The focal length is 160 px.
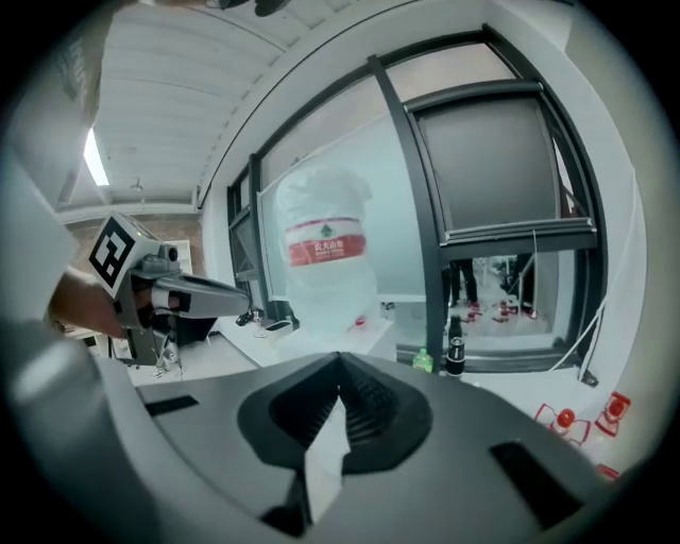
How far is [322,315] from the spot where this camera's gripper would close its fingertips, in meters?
0.31

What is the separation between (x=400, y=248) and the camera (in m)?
0.87

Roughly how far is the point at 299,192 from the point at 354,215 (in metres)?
0.15

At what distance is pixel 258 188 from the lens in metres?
1.65

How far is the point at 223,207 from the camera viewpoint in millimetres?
2102

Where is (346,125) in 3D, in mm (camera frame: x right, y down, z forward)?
(42, -1095, 940)

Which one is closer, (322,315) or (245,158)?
(322,315)

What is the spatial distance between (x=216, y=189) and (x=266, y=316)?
215.6 cm

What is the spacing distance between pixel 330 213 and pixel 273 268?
148.2 centimetres

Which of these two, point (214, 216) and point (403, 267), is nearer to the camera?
point (403, 267)

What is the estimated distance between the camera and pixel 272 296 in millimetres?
1723

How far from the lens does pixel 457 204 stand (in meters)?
0.68

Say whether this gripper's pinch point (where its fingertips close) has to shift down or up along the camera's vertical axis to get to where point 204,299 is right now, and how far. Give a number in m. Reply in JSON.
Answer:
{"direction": "up", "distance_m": 0.027}

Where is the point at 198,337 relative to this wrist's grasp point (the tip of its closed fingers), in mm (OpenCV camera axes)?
(-185, 33, 58)

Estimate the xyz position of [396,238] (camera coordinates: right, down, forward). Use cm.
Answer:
(31.5, -19.8, 86.9)

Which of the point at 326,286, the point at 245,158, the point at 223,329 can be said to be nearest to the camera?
the point at 326,286

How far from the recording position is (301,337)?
1.491 feet

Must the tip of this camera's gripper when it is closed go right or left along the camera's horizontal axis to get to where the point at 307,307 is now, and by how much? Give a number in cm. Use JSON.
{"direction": "left", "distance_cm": 8.3}

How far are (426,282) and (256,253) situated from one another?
1691 millimetres

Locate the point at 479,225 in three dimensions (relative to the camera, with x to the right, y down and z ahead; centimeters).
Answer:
(70.0, -24.1, 64.4)

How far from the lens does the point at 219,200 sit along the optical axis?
2042 millimetres

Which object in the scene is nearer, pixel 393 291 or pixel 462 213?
pixel 462 213

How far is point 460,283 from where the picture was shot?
81.5 centimetres

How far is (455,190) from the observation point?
664 mm

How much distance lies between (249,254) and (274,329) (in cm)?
121.9

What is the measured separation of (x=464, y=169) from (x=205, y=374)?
290.4 centimetres

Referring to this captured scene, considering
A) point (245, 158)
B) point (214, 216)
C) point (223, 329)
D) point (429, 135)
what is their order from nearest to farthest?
1. point (429, 135)
2. point (245, 158)
3. point (214, 216)
4. point (223, 329)
